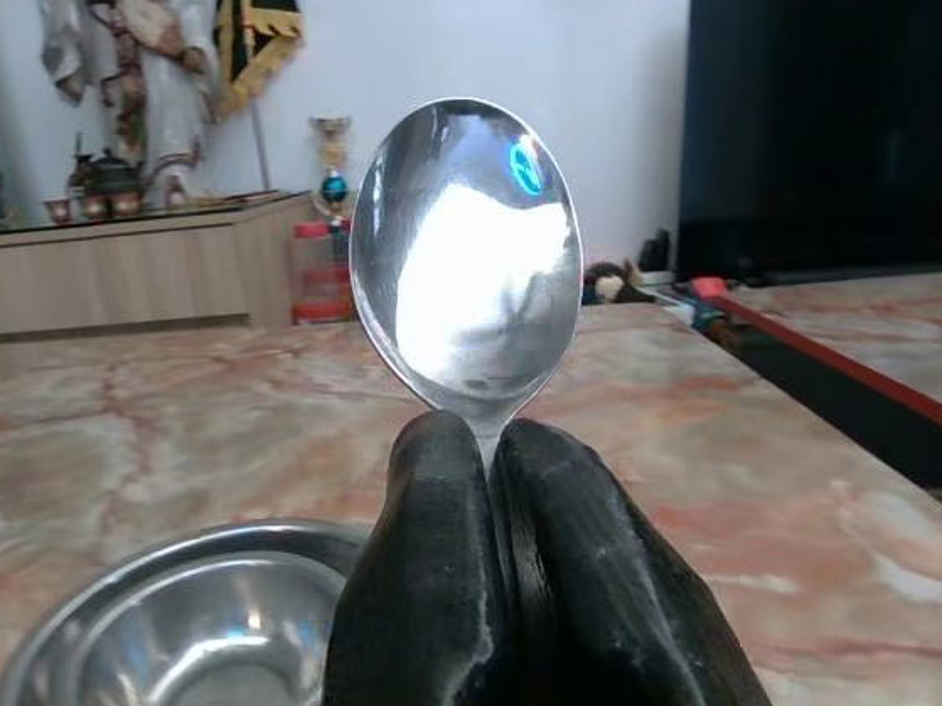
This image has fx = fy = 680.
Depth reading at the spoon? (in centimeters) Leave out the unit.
11.9
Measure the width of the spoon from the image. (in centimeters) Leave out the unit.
4.5
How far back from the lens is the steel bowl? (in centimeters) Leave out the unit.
28.5
